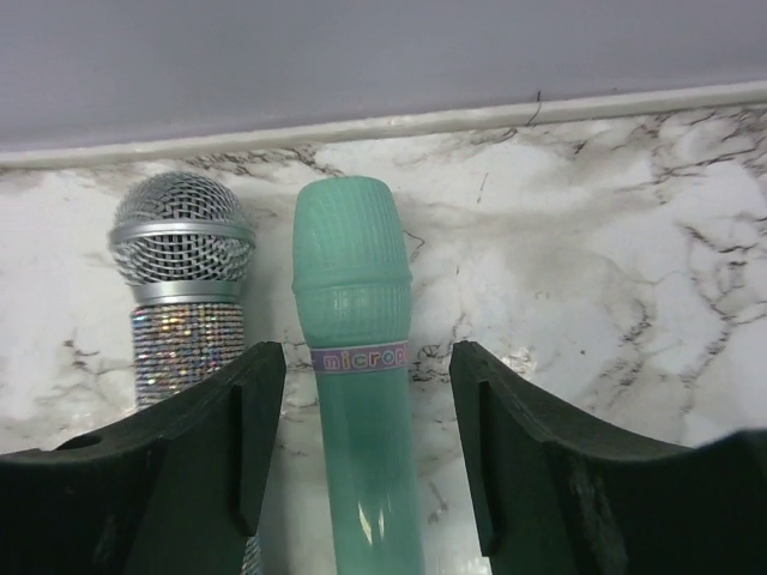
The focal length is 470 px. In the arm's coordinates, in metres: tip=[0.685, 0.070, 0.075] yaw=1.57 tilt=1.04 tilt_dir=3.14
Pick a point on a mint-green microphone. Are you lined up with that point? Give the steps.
Mint-green microphone: at (352, 278)
Where the gripper would land if lowered vertically: (369, 353)
Offset right in the image ≈ -0.005 m
Offset up in the image ≈ 0.025 m
Image right, in the arm's axes = (cos(yaw), sin(yaw)) = (cos(1.57), sin(1.57)) = (0.001, 1.000)
Image up, in the arm's axes = (-sin(yaw), cos(yaw)) = (-1.000, 0.001)
Move = offset right · image right + offset up · image up = -0.005 · (0.001, 1.000) + 0.025 · (-1.000, 0.001) = (-0.025, -0.005) m
New position = tip + move = (0.685, 0.070) + (-0.025, -0.005) = (0.660, 0.065) m
Length of the move = √((-0.025)² + (-0.005)²) = 0.025 m
Lined up (within 0.02 m)? 0.025 ≥ 0.02, so no
